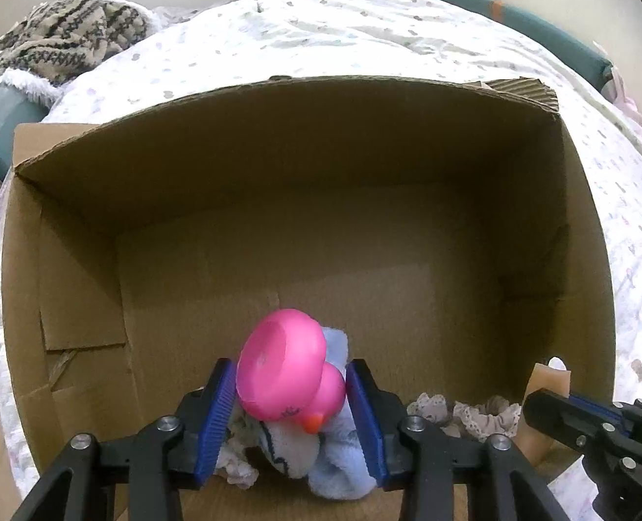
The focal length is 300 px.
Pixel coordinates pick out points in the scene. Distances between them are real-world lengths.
The direct distance between the spot at pixel (280, 135) and the spot at pixel (532, 212) works out to 16.2 centimeters.
The spot at pixel (482, 288) lies at a distance from the spot at pixel (468, 117) of about 12.5 centimeters.
The spot at pixel (532, 212) is at a depth of 16.1 centimeters.
Between the spot at pixel (315, 284) and the spot at pixel (538, 365), the distance is 13.8 centimeters.
